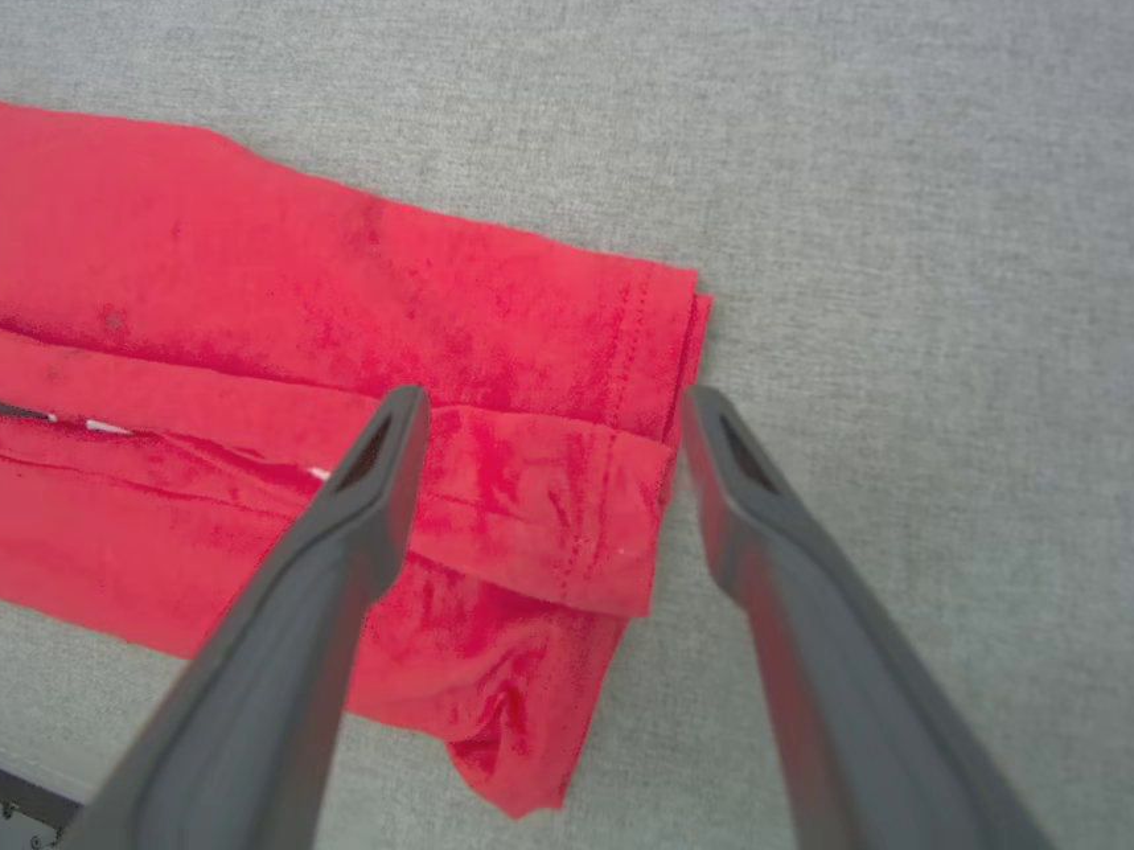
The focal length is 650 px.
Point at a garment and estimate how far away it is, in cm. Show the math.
Position in the image: (70, 325)
Endpoints: (90, 626), (230, 143)
Size in the image = √((230 - 90)² + (626 - 143)²) = 503 px
Actual size ≈ 14.6 cm
Depth = focal length · actual size / size in the image = 650 · 14.6 / 503 = 18.9 cm
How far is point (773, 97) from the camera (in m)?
0.181
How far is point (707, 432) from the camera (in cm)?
9.7
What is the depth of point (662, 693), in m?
0.158
